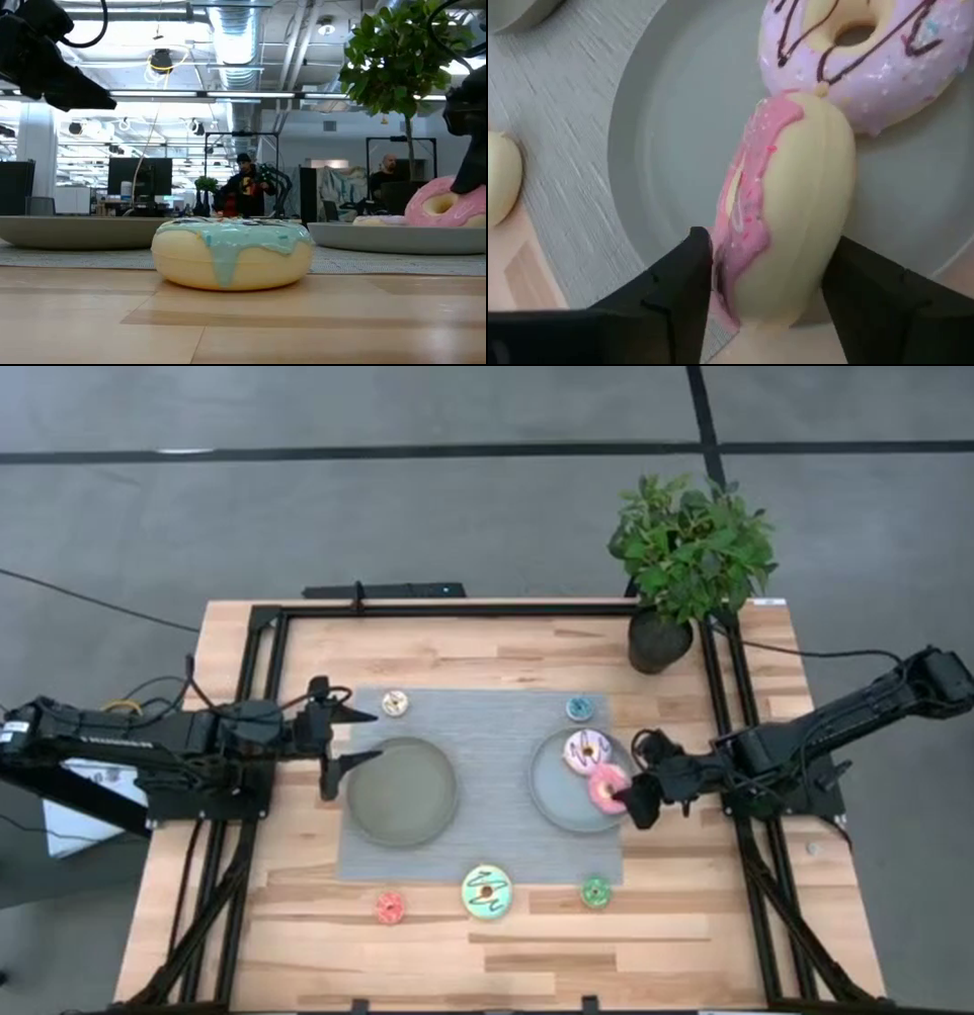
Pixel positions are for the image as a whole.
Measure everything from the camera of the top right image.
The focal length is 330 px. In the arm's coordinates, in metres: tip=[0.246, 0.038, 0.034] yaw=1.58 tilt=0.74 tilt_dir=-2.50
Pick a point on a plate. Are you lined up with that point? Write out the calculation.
Plate: at (661, 131)
Where the gripper would land if lowered straight down: (764, 239)
Offset right in the picture: about -0.084 m
Offset up in the picture: about 0.069 m
Picture right, in the arm's axes = (cos(yaw), sin(yaw)) = (cos(1.58), sin(1.58)) = (-0.009, 1.000)
Picture up, in the arm's axes = (-sin(yaw), cos(yaw)) = (-1.000, -0.009)
Move = offset right * picture right + offset up * picture up = -0.084 * (-0.009, 1.000) + 0.069 * (-1.000, -0.009) = (-0.068, -0.085) m
New position = tip + move = (0.246, 0.038) + (-0.068, -0.085) = (0.178, -0.047) m
Length of the move = sqrt((-0.068)^2 + (-0.085)^2) = 0.109 m
Lined up (within 0.02 m)? 0.109 >= 0.02, so no
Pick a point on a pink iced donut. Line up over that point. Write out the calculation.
Pink iced donut: at (787, 218)
Where the gripper would land if lowered straight down: (764, 239)
Offset right in the picture: about 0.017 m
Offset up in the picture: about 0.004 m
Picture right, in the arm's axes = (cos(yaw), sin(yaw)) = (cos(1.58), sin(1.58)) = (-0.009, 1.000)
Picture up, in the arm's axes = (-sin(yaw), cos(yaw)) = (-1.000, -0.009)
Move = offset right * picture right + offset up * picture up = 0.017 * (-0.009, 1.000) + 0.004 * (-1.000, -0.009) = (-0.004, 0.017) m
New position = tip + move = (0.246, 0.038) + (-0.004, 0.017) = (0.242, 0.055) m
Length of the move = sqrt((-0.004)^2 + 0.017^2) = 0.017 m
Lined up to begin with (within 0.02 m)? 0.017 < 0.02, so yes
